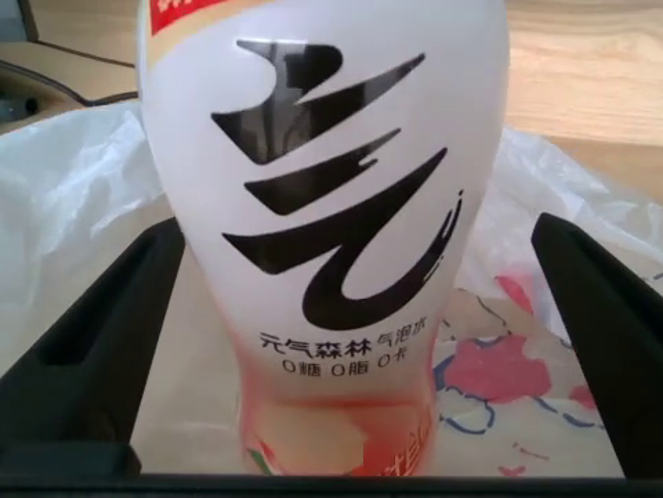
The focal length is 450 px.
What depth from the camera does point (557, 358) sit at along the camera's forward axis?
7.95 inches

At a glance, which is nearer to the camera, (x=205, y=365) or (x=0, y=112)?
(x=205, y=365)

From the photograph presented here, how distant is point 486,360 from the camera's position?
0.695ft

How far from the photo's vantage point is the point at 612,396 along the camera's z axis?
0.288ft

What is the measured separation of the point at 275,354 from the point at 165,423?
128 mm

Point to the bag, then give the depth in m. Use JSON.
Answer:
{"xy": [13, 220], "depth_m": 0.119}

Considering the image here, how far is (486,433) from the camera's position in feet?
0.638

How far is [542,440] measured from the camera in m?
0.191

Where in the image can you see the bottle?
[330, 237]

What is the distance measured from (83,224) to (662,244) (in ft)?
0.695

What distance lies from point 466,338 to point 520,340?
2.5 centimetres

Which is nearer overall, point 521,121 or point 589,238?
point 589,238

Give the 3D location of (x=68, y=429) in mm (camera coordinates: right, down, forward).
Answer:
(-38, 26, 65)

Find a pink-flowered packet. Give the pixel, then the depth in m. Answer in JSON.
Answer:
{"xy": [510, 374], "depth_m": 0.207}

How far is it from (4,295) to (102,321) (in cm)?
5.8

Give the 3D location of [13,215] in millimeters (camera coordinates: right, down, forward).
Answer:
(-85, -9, 119)

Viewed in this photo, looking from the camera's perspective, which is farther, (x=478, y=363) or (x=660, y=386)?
(x=478, y=363)

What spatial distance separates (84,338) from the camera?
8.2cm

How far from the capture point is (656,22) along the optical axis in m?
0.334

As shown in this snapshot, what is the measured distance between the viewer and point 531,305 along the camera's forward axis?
0.205 metres
